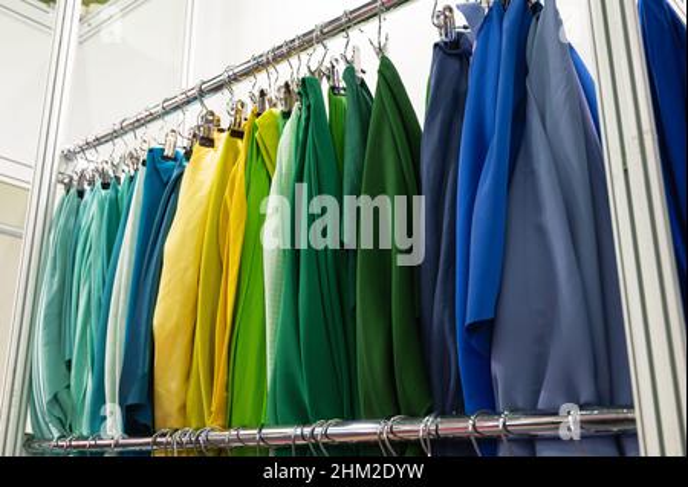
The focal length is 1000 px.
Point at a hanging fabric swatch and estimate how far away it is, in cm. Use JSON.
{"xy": [444, 217], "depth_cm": 195.5}
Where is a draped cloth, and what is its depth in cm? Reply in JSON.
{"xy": [384, 270], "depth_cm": 202.0}
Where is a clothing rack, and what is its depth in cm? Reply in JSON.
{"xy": [369, 432], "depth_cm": 189.9}
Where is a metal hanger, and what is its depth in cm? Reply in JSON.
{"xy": [315, 49], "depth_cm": 251.0}
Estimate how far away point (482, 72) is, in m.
1.965
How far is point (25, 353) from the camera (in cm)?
272.1
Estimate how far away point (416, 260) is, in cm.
199.0
